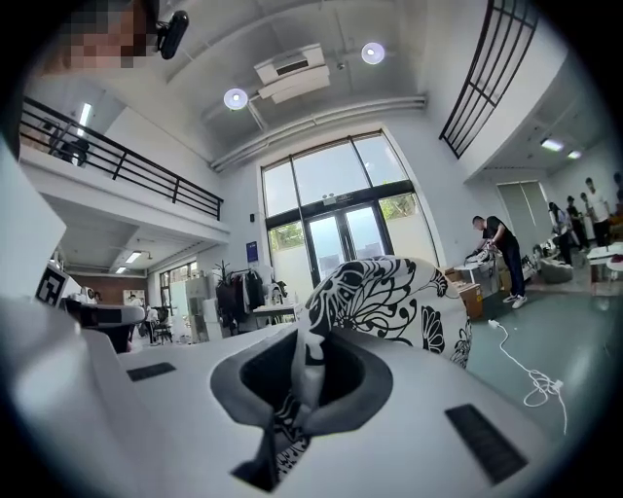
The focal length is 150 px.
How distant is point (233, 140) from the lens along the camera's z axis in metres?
3.69

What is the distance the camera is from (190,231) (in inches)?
95.04

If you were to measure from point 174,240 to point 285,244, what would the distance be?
2.92m

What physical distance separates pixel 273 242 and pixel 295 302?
1676 mm

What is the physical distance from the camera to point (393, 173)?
2828 millimetres

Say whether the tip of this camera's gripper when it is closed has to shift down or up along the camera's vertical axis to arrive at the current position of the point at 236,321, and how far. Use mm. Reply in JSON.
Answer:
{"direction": "down", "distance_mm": 1204}

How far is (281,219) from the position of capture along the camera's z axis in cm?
336.3

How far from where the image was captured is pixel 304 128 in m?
2.97

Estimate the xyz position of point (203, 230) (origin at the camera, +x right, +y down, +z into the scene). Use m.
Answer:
(-2.221, -0.483, 2.735)

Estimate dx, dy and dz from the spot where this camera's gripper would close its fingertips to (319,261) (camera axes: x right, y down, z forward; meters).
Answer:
(0.241, 0.125, 2.937)

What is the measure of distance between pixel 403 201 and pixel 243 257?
3.69m

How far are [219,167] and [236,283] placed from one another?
334.0 cm

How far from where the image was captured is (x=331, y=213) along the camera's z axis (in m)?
3.08

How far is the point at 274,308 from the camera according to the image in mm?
2048

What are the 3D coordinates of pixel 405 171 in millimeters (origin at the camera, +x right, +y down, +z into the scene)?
(2160, -1810, 2694)

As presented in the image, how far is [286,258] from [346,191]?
6.568 ft

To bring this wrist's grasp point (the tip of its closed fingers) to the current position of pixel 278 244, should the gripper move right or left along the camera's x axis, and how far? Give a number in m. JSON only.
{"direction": "left", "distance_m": 0.675}

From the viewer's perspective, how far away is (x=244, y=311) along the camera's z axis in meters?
2.56

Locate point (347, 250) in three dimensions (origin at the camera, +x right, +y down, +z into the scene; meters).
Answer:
(0.776, -0.044, 2.909)

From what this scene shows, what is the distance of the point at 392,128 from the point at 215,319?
5.89m

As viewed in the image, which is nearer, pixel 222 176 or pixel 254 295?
pixel 254 295

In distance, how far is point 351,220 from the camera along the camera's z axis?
2960 millimetres

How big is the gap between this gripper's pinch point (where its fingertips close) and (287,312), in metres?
2.03
